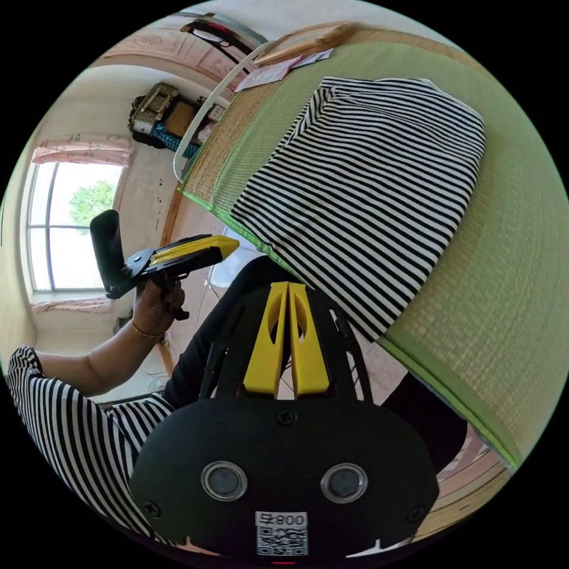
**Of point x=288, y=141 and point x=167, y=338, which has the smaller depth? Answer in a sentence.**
Of point x=167, y=338 and point x=288, y=141, the one nearer the lens is point x=288, y=141.

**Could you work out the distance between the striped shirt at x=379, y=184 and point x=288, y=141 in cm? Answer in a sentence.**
The direct distance between the striped shirt at x=379, y=184 and point x=288, y=141 works out to 22.1 cm.

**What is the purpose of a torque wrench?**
A torque wrench is used to tighten a fastener to a specified torque.

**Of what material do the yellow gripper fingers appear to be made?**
Plastic

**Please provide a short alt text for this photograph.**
A person uses hand-held grippers beside a bed with a garment laid out on it.

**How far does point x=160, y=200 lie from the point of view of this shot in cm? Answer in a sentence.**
In this image, the depth of point x=160, y=200 is roughly 215.2 cm.

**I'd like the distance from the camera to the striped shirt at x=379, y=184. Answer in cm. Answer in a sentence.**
Measured from the camera, the striped shirt at x=379, y=184 is 18.7 cm away.

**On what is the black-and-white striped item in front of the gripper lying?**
On the green mat

